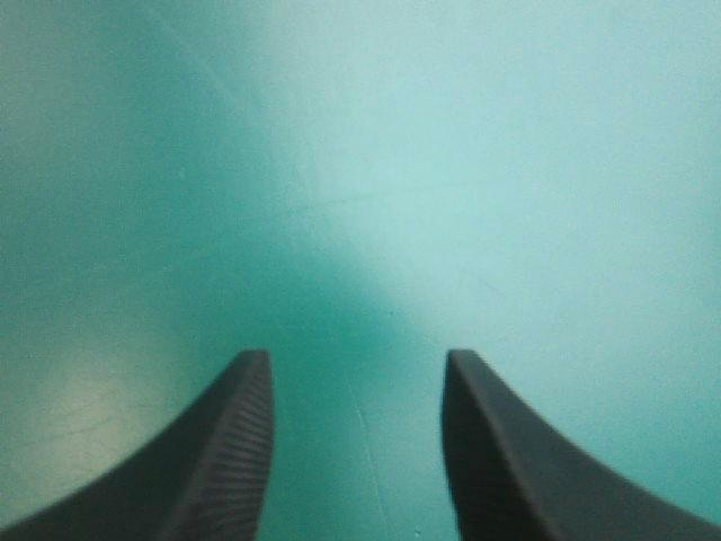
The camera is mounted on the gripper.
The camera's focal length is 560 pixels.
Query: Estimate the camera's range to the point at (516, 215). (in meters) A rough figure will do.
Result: roughly 0.23 meters
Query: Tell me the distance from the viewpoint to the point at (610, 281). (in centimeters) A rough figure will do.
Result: roughly 23 centimeters
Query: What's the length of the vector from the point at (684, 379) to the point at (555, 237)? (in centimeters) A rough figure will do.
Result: roughly 8 centimeters
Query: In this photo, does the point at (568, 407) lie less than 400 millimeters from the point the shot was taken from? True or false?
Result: true
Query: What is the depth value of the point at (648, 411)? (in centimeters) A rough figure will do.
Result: roughly 23 centimeters
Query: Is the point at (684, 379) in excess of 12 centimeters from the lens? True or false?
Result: true
